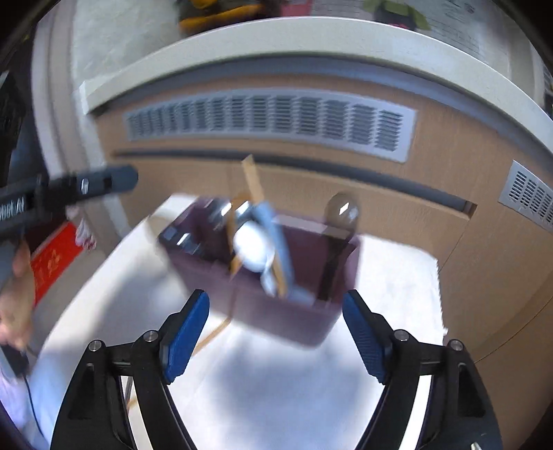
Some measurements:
The camera's distance to the surface at 118,131 comes out to 41 cm.
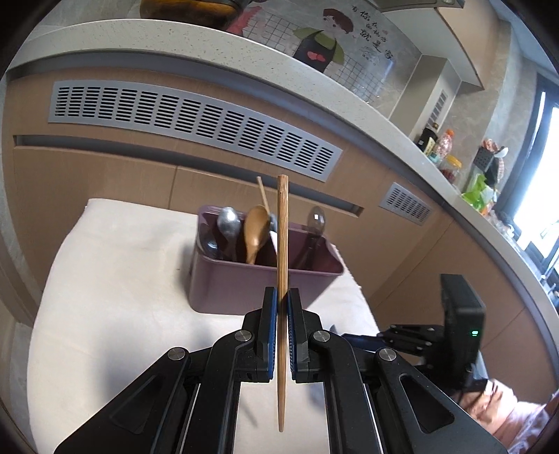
The camera's distance to the surface at 237,60 comes out to 23 cm.
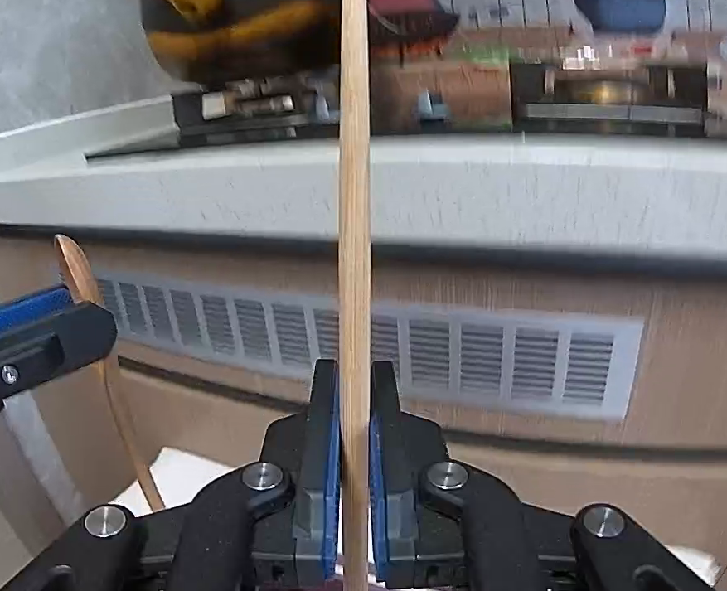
The camera's distance to the surface at 528,189 comes out to 27 cm.
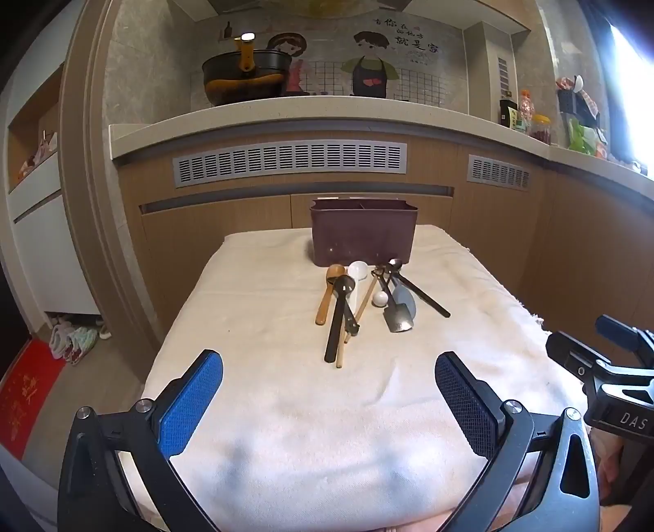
The camera's distance to the surface at 267,121 comes out to 48 cm.
